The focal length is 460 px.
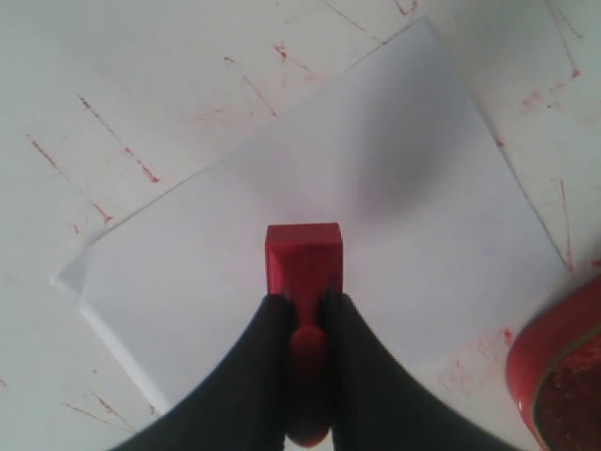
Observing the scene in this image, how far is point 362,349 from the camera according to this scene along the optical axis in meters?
0.088

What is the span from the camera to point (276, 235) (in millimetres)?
122

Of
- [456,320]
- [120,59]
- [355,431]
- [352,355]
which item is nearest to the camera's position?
[355,431]

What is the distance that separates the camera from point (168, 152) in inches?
6.30

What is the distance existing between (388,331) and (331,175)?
6.4 cm

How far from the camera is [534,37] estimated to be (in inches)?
6.37

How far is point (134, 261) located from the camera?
167 millimetres

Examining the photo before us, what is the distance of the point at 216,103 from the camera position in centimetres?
15.8

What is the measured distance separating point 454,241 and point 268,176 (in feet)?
0.239

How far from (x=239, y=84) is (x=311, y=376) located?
99 millimetres

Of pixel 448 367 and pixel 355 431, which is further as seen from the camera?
pixel 448 367

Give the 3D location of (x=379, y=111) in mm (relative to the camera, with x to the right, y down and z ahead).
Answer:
(28, -33, 162)

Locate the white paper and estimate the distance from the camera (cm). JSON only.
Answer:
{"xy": [310, 188], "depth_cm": 16.5}

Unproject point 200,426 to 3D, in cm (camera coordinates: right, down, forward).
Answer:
(-1.4, 3.0, 6.4)

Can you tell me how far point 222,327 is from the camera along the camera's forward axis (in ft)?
0.567

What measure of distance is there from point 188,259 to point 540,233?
13.1cm

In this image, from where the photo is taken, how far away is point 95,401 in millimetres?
177

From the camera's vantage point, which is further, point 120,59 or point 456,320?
point 456,320
